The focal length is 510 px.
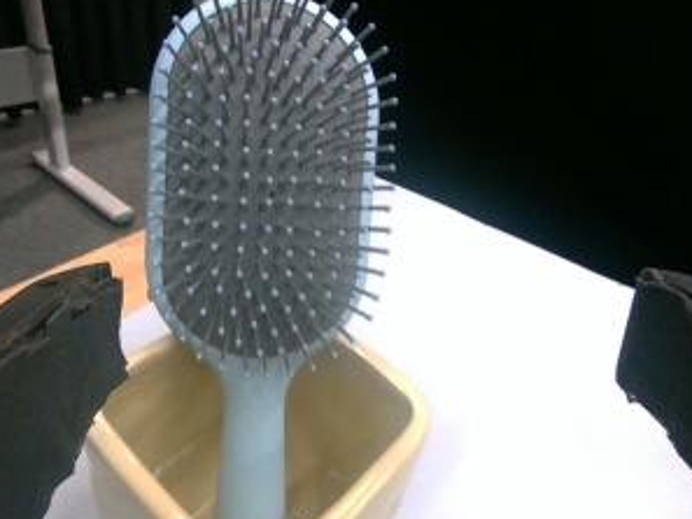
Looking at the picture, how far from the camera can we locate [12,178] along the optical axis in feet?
5.017

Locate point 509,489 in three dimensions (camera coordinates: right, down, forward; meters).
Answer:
(0.084, 0.120, 0.264)

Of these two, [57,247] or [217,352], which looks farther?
[57,247]

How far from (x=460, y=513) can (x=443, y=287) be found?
0.585 feet

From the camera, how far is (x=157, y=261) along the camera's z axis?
0.145 m

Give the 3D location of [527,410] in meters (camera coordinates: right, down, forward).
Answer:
(0.109, 0.091, 0.309)

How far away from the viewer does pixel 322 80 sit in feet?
0.469

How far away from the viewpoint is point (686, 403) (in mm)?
78

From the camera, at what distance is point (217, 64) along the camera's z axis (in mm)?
135

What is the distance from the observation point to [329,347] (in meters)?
0.173

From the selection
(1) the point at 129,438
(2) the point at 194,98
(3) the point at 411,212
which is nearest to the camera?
(2) the point at 194,98

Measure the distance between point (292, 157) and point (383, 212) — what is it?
0.330 meters

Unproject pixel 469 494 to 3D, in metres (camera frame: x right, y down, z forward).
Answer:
(0.062, 0.120, 0.258)

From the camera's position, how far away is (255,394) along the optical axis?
0.161 m

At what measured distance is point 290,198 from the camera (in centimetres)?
14.5

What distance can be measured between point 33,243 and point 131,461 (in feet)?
4.660

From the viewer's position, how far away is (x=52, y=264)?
1.261 meters

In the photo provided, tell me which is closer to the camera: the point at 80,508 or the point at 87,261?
the point at 80,508

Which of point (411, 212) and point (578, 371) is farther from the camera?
point (411, 212)

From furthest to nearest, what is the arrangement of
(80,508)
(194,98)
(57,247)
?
(57,247) → (80,508) → (194,98)

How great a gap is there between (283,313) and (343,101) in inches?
2.56

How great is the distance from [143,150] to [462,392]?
176.8 centimetres

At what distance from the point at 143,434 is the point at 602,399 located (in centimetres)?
28.4
